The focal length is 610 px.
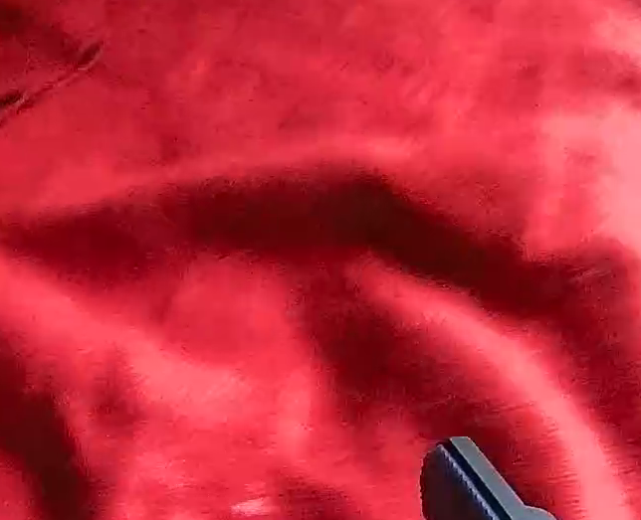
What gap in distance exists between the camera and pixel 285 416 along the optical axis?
0.174 metres

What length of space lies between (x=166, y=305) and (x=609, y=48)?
242mm

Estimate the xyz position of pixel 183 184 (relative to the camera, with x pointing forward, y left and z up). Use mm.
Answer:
(216, 49, 27)

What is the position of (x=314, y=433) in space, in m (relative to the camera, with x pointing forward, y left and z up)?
(0.170, 0.001, -0.049)

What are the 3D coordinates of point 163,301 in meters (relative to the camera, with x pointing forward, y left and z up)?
(0.202, 0.053, -0.014)

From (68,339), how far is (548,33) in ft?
0.867

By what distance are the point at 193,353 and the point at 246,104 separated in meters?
0.119

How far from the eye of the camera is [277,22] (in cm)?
30.5

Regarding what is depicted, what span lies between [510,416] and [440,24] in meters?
0.207

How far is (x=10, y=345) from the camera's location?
186 millimetres

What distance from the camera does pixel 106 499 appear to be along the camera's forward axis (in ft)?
0.502

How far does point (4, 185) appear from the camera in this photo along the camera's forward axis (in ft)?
0.812

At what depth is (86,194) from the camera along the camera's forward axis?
22.7 centimetres

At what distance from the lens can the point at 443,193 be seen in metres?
0.204

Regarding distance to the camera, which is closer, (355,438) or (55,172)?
(355,438)

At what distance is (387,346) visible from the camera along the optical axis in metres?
0.182

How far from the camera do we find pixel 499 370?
6.72 inches

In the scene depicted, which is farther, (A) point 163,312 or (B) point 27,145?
(B) point 27,145

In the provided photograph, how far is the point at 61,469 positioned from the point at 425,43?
0.241 metres

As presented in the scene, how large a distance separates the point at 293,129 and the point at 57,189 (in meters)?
0.101

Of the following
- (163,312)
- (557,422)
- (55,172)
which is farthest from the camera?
(55,172)

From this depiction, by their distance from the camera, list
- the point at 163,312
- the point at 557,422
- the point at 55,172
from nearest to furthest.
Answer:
the point at 557,422, the point at 163,312, the point at 55,172
